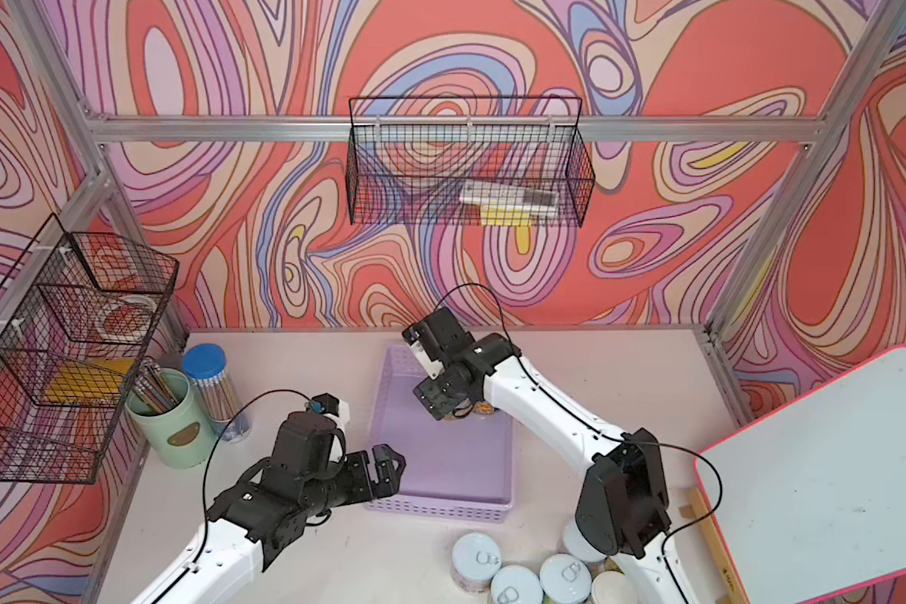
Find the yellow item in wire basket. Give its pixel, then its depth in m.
(74, 382), 0.728 m
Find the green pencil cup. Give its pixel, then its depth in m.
(161, 404), 0.934 m
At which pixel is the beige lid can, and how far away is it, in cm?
(614, 597), 79.8 cm
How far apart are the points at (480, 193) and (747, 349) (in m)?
0.68
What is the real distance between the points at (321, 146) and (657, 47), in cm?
54.5
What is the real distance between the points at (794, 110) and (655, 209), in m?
0.25
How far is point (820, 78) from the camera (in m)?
0.86
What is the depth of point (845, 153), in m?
0.89
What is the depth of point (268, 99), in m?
0.90
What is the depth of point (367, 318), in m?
1.25
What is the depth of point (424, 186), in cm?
103.1
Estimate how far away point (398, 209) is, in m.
1.04
